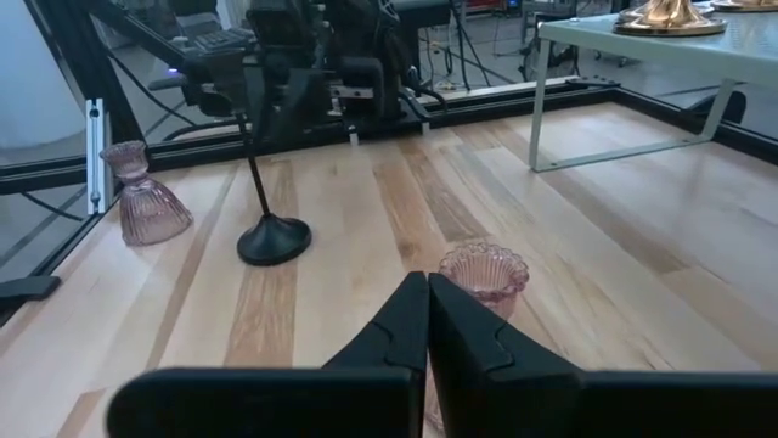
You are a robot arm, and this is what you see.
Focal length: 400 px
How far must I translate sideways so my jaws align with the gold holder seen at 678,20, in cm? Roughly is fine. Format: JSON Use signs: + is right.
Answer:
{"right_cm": 18}
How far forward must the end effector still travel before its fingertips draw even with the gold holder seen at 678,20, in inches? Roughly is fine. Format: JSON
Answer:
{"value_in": 8}
